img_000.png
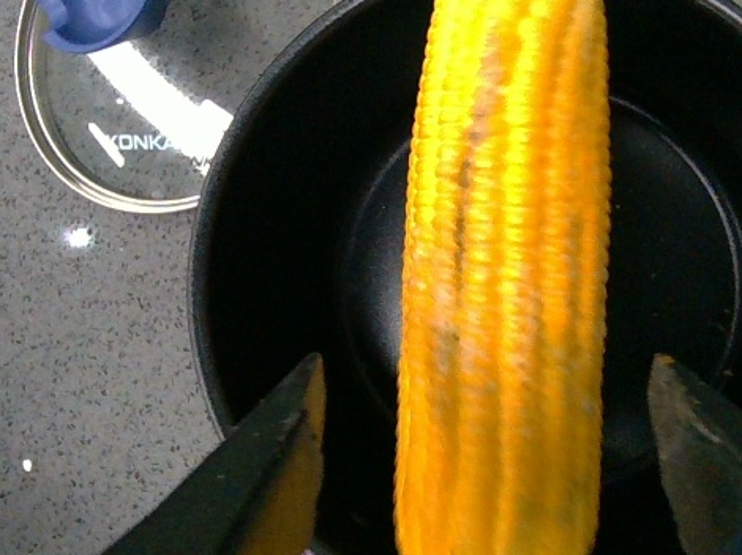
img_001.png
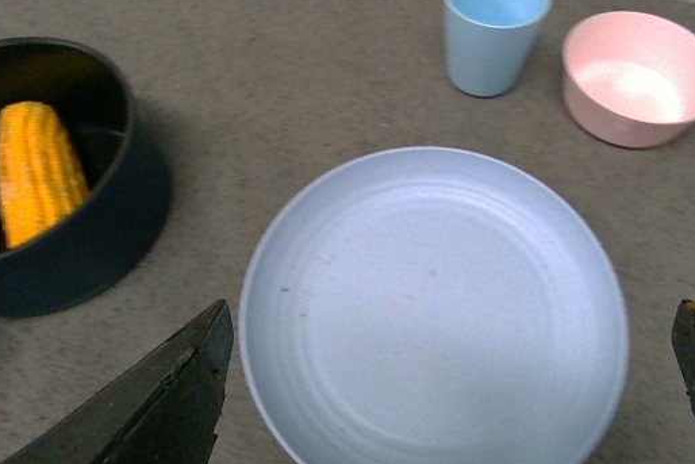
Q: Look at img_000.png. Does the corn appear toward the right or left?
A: Right
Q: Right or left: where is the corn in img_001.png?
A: Left
